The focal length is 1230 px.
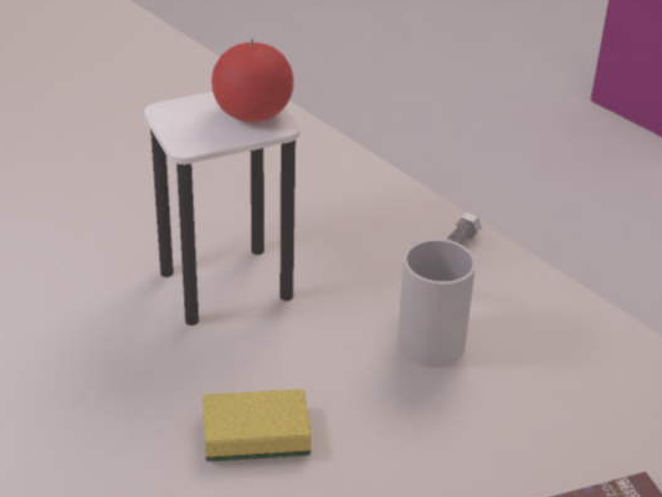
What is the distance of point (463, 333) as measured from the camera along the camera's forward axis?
1.24 m

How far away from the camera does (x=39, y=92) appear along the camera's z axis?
1.65m

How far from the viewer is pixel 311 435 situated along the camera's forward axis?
1.13 m

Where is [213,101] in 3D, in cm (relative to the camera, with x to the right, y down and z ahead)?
(-11.9, -14.9, 123.5)

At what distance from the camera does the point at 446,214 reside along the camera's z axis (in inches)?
57.29

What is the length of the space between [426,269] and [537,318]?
144 millimetres

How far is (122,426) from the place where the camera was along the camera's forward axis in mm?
1168

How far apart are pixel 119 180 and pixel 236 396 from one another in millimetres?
427

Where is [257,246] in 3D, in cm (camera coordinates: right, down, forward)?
(-8.2, -0.2, 137.5)

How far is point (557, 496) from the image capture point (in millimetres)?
1105

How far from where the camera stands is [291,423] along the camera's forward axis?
1.14 m

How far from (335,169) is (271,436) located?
0.48 meters

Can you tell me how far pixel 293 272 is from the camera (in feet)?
4.28

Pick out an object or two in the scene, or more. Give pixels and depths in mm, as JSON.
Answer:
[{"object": "sponge", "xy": [256, 425], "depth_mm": 1138}, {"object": "bolt", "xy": [465, 229], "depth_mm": 1401}, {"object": "mug", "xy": [435, 303], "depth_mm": 1196}]
